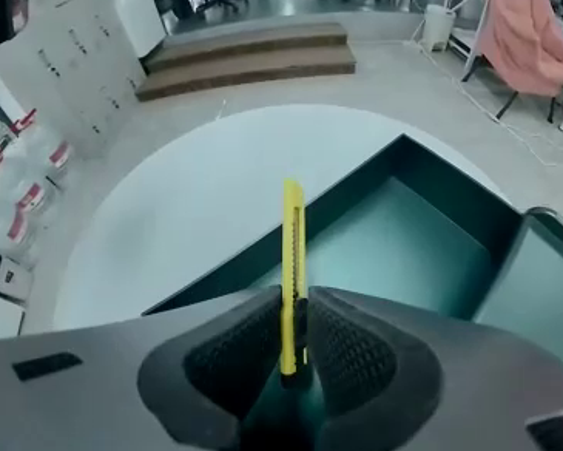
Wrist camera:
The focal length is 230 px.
Q: Depth comparison between the surface at x=93, y=179 and the surface at x=178, y=70: which is farther? Answer in JSON.
A: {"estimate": "surface at x=178, y=70"}
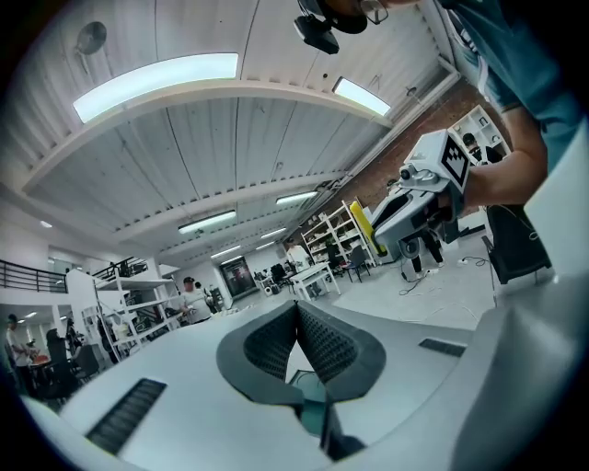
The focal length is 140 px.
Q: Depth comparison between the surface at x=299, y=122 and the surface at x=359, y=139: which is farther? Answer in JSON.
A: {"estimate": "surface at x=359, y=139"}
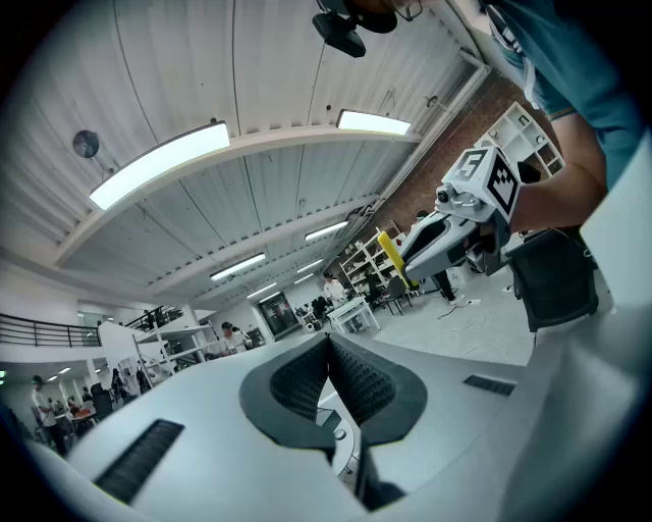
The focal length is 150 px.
Q: Depth comparison between the surface at x=395, y=332 and the surface at x=319, y=162: which is farther? Answer in JSON.
A: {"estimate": "surface at x=395, y=332"}
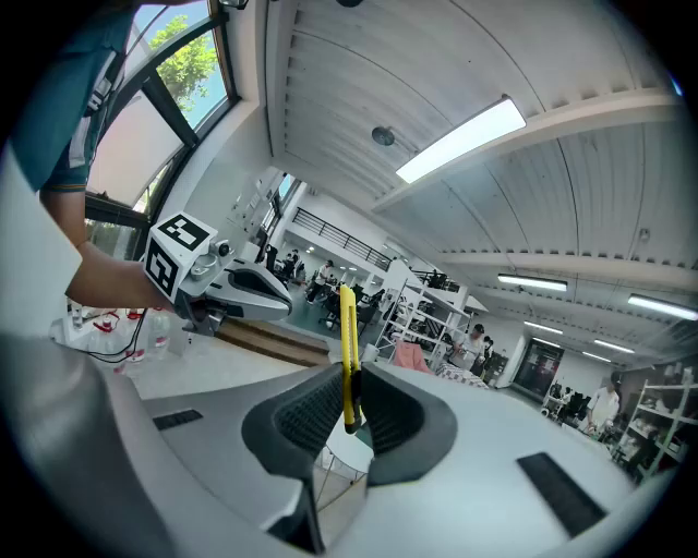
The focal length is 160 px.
Q: Depth comparison between the surface at x=500, y=283 and the surface at x=448, y=185: which is farther? Answer in JSON.
A: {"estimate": "surface at x=500, y=283"}
